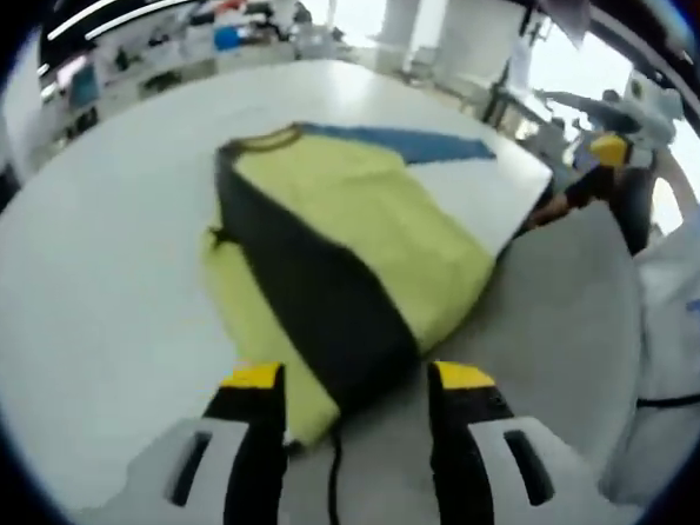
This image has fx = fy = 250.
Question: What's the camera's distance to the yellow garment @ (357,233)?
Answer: 277 mm

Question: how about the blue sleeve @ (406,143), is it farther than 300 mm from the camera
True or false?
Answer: true

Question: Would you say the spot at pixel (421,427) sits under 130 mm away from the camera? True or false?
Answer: false

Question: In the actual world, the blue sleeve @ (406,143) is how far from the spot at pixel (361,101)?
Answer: 246 mm

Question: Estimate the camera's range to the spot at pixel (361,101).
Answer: 568 mm

